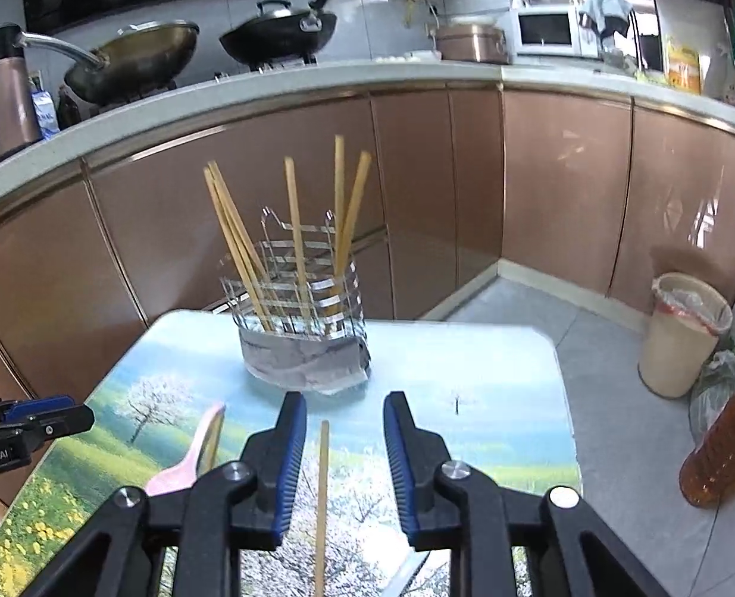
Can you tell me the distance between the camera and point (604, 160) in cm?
85.6

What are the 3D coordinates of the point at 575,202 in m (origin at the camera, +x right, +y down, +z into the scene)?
(0.665, -0.305, 0.999)

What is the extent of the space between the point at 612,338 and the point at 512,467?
3.271 ft

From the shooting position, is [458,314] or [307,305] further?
[458,314]

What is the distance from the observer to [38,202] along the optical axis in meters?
0.344

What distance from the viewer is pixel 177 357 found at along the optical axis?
0.453 metres

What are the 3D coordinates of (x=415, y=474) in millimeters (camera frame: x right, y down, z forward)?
(12, 41, 78)

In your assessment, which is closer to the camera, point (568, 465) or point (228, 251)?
point (568, 465)

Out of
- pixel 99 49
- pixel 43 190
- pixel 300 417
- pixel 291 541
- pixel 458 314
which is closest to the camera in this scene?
pixel 300 417

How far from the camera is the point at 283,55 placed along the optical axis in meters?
0.753

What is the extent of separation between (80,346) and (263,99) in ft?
1.683

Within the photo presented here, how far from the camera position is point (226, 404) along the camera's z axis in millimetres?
378

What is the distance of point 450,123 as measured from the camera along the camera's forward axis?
2.892ft

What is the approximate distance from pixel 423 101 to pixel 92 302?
2.668ft

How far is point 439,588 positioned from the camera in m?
0.199

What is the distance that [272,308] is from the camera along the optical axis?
363mm

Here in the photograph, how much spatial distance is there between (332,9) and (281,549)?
1540 mm

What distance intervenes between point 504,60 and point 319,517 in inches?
65.91

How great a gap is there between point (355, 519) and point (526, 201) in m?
1.165

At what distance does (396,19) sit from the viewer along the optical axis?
125.3cm

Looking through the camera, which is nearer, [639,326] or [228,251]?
[228,251]

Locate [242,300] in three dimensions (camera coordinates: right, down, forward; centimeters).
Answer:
(-13.1, 0.2, 37.0)

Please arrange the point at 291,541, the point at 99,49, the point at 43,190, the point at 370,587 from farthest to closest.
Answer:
the point at 99,49, the point at 43,190, the point at 291,541, the point at 370,587
